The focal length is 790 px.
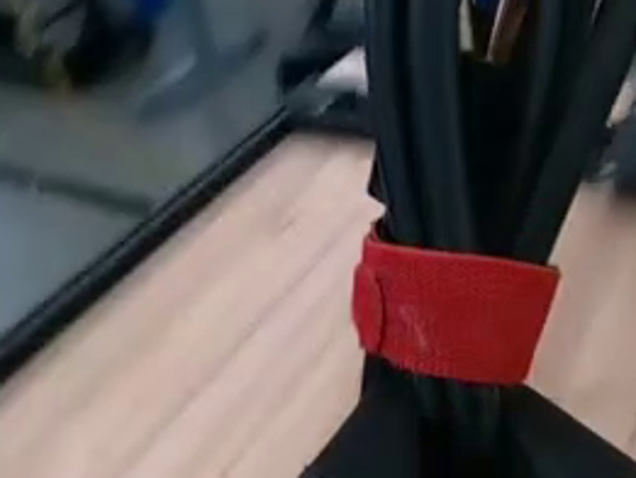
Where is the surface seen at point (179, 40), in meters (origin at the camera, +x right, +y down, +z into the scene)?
(-0.592, -0.858, 3.525)

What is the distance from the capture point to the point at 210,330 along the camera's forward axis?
56.0cm

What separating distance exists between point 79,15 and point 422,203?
10.919 ft

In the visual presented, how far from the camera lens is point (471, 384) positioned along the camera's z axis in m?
0.088

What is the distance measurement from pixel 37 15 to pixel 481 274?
3.198 metres

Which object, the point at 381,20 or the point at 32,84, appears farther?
the point at 32,84

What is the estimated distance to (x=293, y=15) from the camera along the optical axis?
3.571m

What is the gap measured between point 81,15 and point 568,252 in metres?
2.957

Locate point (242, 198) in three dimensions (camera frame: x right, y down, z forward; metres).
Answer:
(-0.064, -0.034, 0.701)

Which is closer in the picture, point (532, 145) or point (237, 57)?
point (532, 145)

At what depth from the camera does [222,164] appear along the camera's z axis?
728mm

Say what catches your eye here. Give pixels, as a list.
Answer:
- held cable [488,76]

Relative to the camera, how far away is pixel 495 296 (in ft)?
0.282

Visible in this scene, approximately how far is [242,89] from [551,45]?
3.078 meters

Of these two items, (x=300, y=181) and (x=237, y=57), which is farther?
(x=237, y=57)

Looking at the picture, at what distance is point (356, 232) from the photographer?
635 millimetres

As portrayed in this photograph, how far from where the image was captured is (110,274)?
61.7cm

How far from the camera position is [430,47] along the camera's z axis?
3.36 inches
